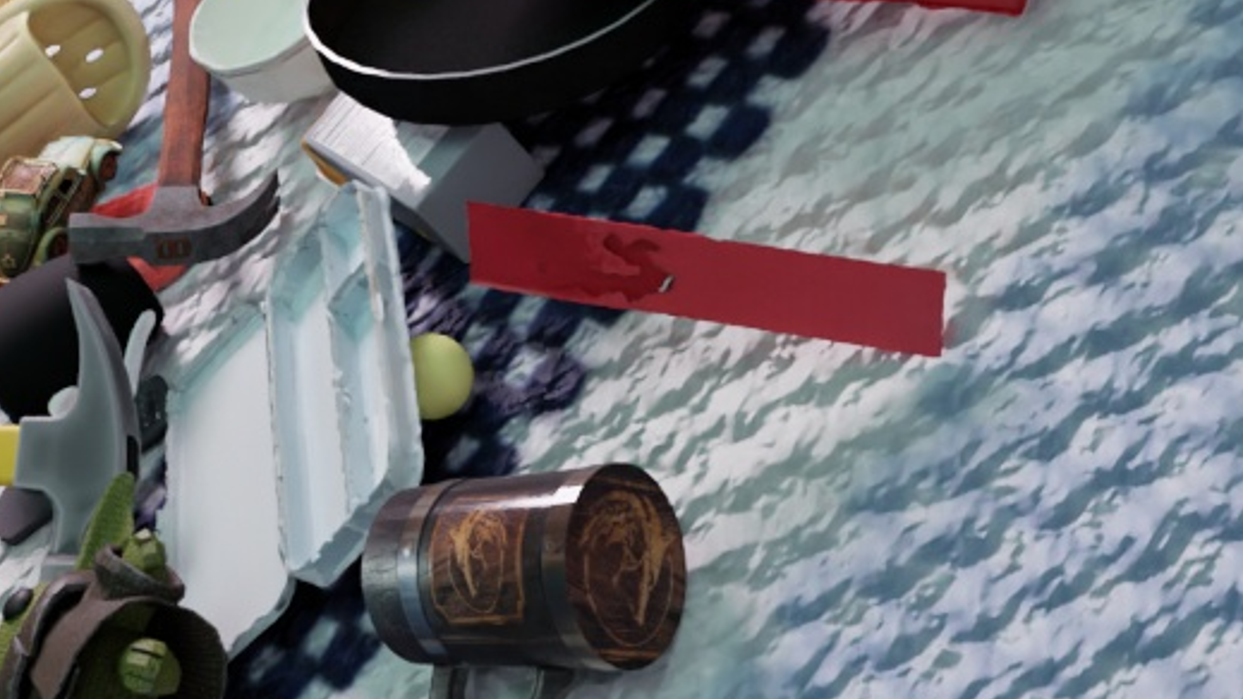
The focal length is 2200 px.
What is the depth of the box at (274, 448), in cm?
105.3
